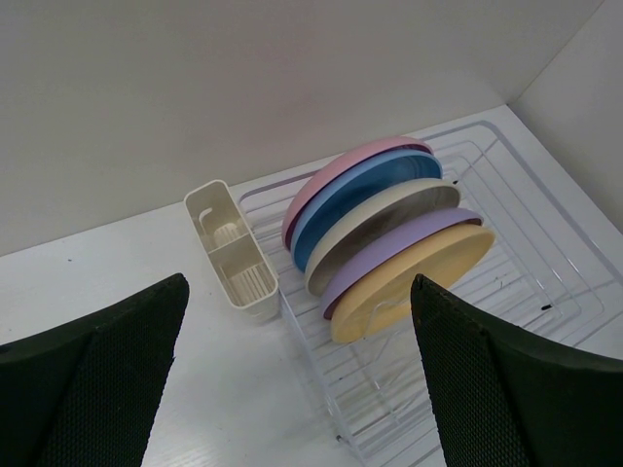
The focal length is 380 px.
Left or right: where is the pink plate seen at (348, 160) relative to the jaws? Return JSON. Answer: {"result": "right"}
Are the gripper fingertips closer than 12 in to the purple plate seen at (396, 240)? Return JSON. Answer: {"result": true}
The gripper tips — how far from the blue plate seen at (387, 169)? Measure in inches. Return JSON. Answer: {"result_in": 9.6}
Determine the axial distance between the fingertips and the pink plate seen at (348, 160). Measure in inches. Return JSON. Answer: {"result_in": 7.8}
